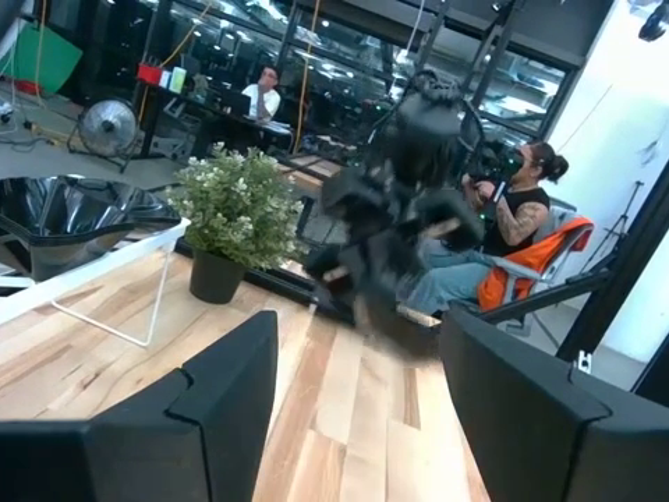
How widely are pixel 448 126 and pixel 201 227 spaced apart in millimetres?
329

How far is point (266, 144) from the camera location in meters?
4.075

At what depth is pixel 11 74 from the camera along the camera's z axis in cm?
452.2

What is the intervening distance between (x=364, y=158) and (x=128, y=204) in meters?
0.233

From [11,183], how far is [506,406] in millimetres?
373

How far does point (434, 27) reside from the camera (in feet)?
12.479

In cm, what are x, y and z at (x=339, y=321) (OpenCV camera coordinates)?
(0.7, 11.6, 74.7)

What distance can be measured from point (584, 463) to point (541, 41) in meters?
4.258

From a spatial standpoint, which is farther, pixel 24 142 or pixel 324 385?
pixel 24 142

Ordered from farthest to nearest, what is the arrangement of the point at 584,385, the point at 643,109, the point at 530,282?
the point at 643,109
the point at 530,282
the point at 584,385

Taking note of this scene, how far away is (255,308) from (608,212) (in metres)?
3.715

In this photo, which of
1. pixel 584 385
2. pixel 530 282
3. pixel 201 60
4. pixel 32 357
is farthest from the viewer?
pixel 201 60

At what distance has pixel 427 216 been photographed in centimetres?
42.3

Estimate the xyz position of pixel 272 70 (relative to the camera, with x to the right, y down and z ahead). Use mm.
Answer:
(-567, -1642, 4109)

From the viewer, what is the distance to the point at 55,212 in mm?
348

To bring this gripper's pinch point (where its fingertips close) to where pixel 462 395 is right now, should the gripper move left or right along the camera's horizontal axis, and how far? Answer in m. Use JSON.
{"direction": "right", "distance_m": 0.020}

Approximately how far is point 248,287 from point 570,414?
703 mm

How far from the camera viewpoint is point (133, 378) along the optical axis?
44.6cm

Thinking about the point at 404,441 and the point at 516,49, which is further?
the point at 516,49

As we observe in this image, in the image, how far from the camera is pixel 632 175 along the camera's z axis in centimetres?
352.3

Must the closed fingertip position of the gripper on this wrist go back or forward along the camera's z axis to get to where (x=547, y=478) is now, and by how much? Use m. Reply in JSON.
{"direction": "back", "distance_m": 0.043}

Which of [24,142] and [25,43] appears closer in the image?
[24,142]

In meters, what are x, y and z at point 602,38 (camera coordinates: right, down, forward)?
(2.026, -1.606, 3.464)

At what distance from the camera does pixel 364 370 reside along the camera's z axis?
628mm

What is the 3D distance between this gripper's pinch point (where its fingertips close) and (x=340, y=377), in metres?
0.504

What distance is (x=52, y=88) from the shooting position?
4589 millimetres

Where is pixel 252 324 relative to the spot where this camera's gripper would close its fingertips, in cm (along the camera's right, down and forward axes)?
(-2.4, -0.5, -1.4)
